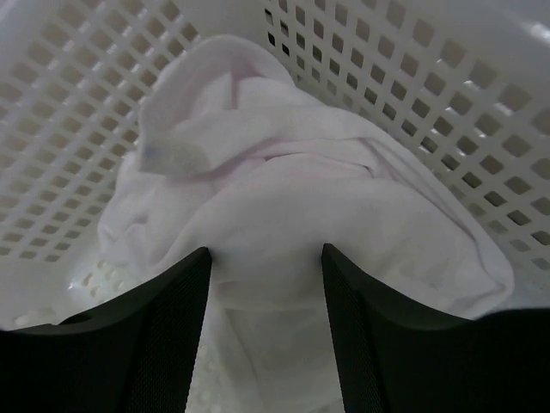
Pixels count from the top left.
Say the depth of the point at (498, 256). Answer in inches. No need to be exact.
6
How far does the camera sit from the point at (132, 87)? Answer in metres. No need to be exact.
0.18
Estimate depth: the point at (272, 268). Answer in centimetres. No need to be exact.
15
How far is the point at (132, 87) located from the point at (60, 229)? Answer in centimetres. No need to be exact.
10
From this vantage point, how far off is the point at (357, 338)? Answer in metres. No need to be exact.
0.09
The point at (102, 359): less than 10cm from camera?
yes
